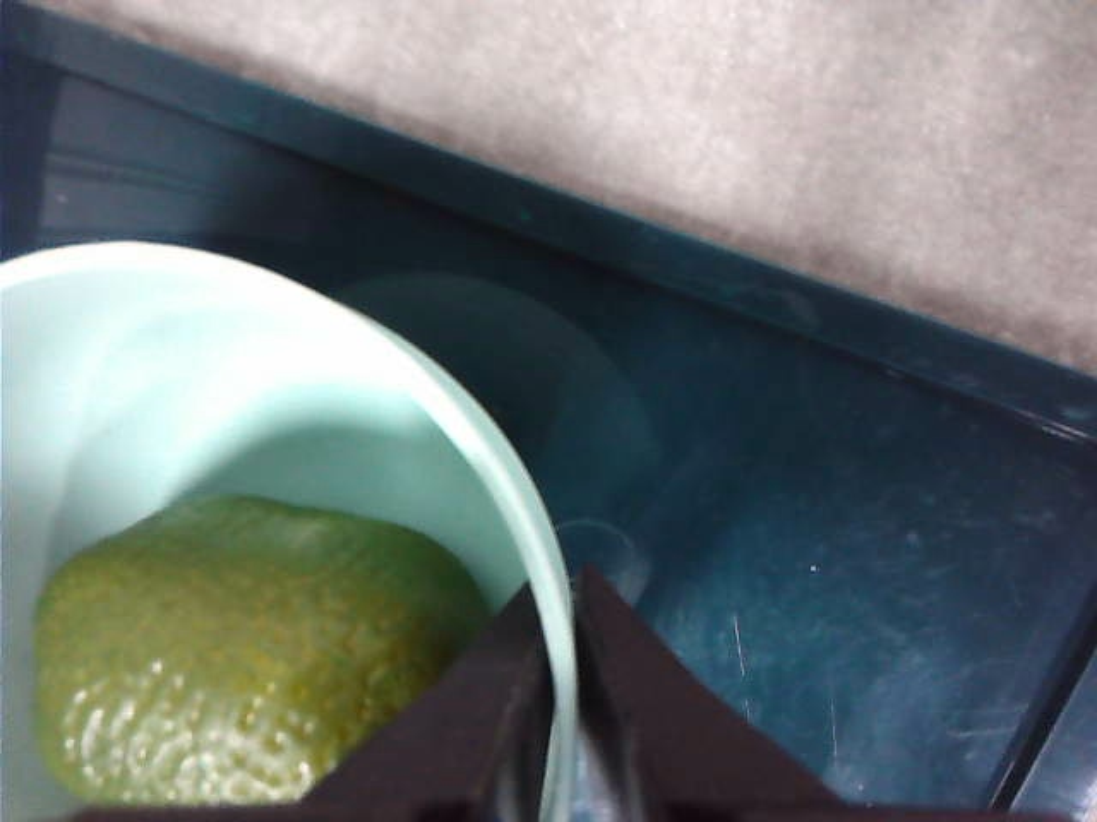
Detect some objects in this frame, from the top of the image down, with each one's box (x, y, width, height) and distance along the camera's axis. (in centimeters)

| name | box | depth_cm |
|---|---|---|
| light blue bowl | [0, 243, 576, 579] | 12.8 |
| green avocado | [34, 497, 455, 308] | 11.0 |

